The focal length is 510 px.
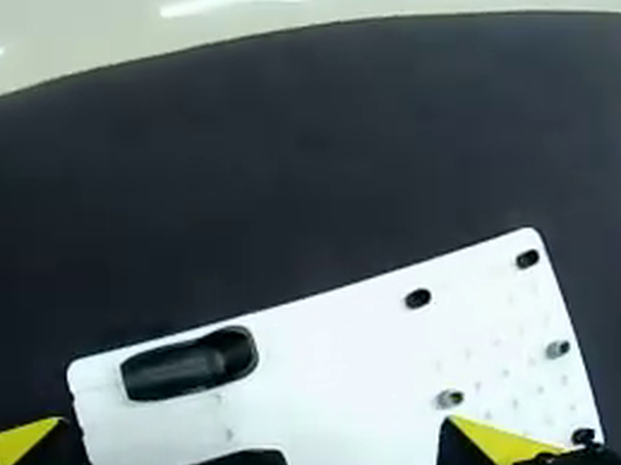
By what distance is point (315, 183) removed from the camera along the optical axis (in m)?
0.302

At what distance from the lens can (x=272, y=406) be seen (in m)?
0.253

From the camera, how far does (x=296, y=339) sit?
26.6 centimetres

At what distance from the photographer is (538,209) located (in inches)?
12.50

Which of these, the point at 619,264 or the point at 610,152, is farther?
the point at 610,152

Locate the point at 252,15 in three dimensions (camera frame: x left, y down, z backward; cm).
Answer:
(3.9, -15.7, -34.1)

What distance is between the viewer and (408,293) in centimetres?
27.7

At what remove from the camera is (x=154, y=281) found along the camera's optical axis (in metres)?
0.271

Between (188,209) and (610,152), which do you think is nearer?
(188,209)

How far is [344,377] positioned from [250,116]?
168 mm

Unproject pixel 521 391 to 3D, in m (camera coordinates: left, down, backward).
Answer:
(-0.126, 0.093, -0.272)

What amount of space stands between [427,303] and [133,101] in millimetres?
221

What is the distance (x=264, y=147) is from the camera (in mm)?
307

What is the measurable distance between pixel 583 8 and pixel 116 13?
41.9cm

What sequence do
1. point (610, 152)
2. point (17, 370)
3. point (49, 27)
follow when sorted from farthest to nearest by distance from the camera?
point (610, 152)
point (49, 27)
point (17, 370)

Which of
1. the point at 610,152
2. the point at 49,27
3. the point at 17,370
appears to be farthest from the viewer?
the point at 610,152

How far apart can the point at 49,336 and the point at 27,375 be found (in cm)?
2.6

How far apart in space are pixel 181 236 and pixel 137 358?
79mm

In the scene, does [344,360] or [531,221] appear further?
[531,221]

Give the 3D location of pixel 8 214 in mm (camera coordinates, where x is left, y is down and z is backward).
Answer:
(184, -12, -272)

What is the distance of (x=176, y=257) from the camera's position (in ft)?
0.907

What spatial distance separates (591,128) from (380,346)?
0.247 meters

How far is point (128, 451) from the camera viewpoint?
0.234 meters
